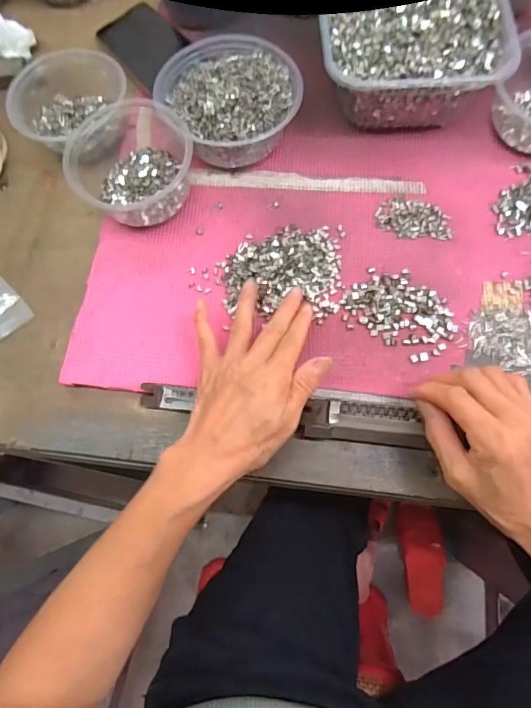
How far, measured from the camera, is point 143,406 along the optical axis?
0.392m

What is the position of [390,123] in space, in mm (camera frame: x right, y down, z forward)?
(125, -231, 451)

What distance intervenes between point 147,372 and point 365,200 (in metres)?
0.267

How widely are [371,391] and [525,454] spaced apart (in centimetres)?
12.7

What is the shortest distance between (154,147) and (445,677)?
0.647 metres

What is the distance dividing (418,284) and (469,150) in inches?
6.51

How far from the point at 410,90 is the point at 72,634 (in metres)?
0.506

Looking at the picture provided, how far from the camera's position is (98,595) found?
30.3cm

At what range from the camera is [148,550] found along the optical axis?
0.303 meters

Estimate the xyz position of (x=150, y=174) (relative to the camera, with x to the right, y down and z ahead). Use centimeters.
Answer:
(-11.1, -17.3, 43.6)

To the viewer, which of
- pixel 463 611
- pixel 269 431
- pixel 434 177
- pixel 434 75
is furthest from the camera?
pixel 463 611

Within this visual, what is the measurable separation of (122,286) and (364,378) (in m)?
0.238

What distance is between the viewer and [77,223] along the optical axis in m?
0.464

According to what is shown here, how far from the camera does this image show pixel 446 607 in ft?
3.091

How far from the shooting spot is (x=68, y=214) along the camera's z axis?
0.469 metres

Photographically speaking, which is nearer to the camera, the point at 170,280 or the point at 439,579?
the point at 170,280

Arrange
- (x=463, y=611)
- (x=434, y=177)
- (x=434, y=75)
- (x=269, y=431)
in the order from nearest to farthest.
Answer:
(x=269, y=431) → (x=434, y=75) → (x=434, y=177) → (x=463, y=611)

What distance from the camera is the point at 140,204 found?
42.5 centimetres

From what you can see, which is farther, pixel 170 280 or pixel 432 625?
pixel 432 625

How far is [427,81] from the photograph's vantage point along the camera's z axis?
1.310 ft

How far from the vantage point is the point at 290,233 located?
432 mm

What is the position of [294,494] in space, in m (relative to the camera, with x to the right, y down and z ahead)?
(0.034, 0.168, 0.540)

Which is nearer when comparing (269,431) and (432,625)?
(269,431)
